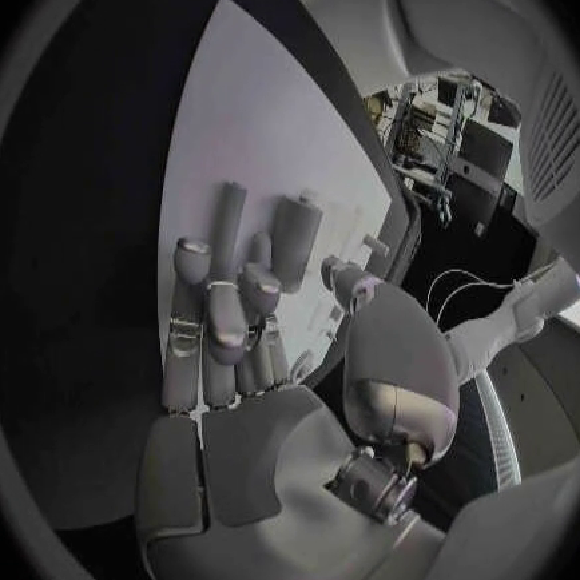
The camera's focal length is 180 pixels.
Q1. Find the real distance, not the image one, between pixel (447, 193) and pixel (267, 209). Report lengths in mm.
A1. Estimated: 1115 mm.

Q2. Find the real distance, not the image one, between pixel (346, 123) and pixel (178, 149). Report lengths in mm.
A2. Estimated: 147 mm.

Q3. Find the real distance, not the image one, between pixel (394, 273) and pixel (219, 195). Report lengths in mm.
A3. Estimated: 1020 mm.

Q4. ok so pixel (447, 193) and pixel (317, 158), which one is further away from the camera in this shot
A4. The more distant is pixel (447, 193).

